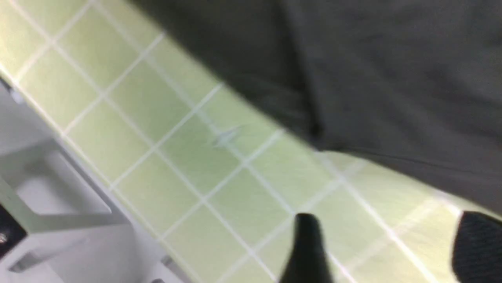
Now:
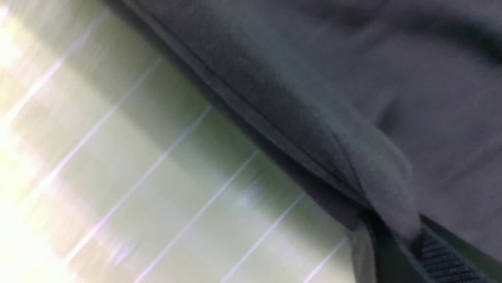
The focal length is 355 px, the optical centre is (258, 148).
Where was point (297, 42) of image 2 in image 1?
out of view
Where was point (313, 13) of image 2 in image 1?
out of view
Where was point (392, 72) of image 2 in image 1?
out of view
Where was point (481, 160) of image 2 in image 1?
out of view
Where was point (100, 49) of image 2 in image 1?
out of view
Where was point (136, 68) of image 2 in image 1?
out of view
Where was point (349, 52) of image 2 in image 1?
out of view
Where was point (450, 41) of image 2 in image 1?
out of view
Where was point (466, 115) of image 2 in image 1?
out of view
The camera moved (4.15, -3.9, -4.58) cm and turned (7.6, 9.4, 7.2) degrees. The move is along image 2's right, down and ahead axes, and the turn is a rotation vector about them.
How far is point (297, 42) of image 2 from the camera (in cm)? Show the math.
Match in image 1: out of view, so can't triangulate
Depth ≈ 26.1 cm
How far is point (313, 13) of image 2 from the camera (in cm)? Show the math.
Match in image 1: out of view, so can't triangulate
Depth ≈ 26.1 cm
